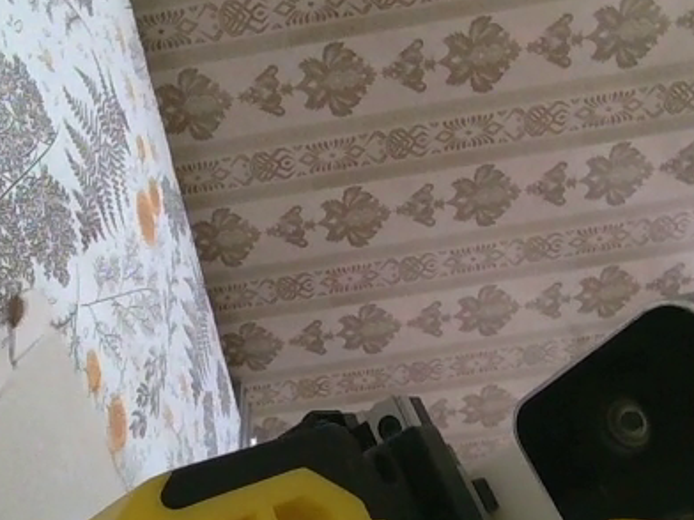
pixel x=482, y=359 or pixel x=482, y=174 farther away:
pixel x=482, y=359
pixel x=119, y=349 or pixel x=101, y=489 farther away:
pixel x=119, y=349
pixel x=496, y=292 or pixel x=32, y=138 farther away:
pixel x=496, y=292
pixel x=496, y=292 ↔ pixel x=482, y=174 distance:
144 millimetres
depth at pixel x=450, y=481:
133 millimetres
